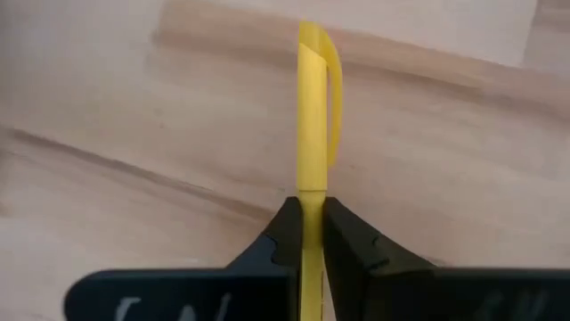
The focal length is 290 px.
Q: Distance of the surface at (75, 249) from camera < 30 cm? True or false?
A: True
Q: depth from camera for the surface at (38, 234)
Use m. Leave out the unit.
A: 0.147
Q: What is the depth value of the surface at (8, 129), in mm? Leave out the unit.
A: 151
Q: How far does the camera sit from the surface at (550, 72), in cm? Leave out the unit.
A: 13.0
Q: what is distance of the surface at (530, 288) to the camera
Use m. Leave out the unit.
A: 0.036
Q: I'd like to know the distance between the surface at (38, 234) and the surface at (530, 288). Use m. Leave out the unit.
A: 0.195
